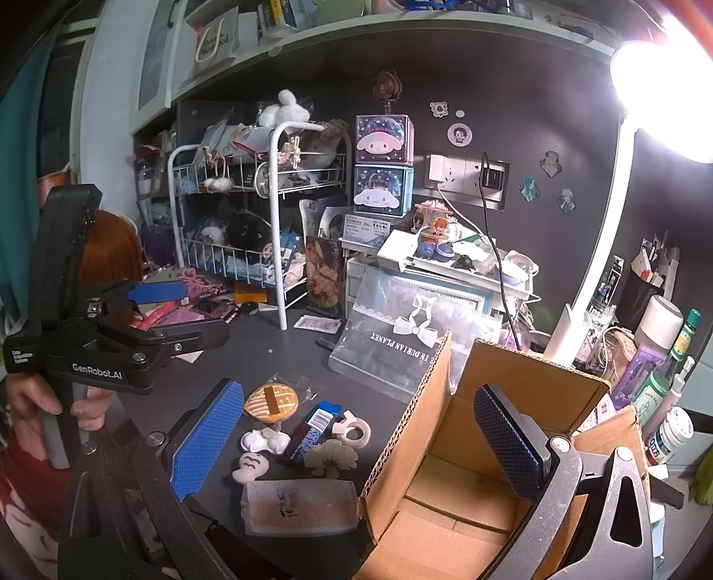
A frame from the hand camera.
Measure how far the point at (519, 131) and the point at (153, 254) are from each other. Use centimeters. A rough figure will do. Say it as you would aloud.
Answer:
ninety-seven centimetres
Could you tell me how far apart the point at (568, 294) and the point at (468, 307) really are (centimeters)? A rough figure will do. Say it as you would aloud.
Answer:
twenty-eight centimetres
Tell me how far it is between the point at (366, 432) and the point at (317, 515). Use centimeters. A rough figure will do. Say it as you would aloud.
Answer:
thirteen centimetres
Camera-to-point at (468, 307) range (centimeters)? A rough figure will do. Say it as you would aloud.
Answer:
thirty-eight centimetres
